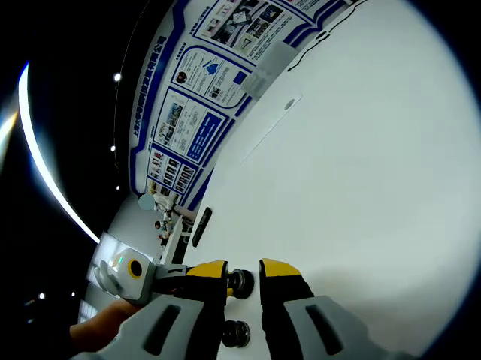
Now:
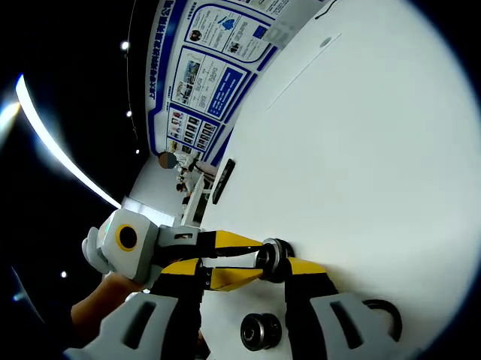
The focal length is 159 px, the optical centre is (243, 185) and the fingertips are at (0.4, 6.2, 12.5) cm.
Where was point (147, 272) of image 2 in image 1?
[148, 296]
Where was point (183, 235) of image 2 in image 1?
[174, 270]
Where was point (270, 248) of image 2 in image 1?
[237, 276]
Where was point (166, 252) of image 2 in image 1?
[161, 282]
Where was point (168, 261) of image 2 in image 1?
[164, 290]
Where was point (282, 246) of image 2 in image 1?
[244, 274]
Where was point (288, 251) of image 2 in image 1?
[249, 277]
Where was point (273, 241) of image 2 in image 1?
[238, 270]
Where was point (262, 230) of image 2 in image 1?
[233, 264]
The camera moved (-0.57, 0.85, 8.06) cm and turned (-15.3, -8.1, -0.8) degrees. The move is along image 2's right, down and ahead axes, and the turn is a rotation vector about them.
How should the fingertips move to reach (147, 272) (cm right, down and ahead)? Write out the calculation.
Match in image 1: (148, 296)
Lens distortion: too large to triangulate
Depth ~ 13.4 cm
Right of the camera ~ -10.7 cm
Down from the camera ~ 9.7 cm
Offset = (right, down, depth) - fingertips = (-10.7, 9.7, 13.4) - (0.4, 6.2, 12.5) = (-11.1, 3.5, 0.9) cm
If I closed now, would that point be between the fingertips? no
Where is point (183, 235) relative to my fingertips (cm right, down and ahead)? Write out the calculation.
Match in image 1: (174, 270)
Lens distortion: too large to triangulate
Depth ~ 16.6 cm
Right of the camera ~ -6.8 cm
Down from the camera ~ 5.6 cm
Offset = (right, down, depth) - fingertips = (-6.8, 5.6, 16.6) - (0.4, 6.2, 12.5) = (-7.2, -0.6, 4.1) cm
If I closed now, would that point be between the fingertips? no
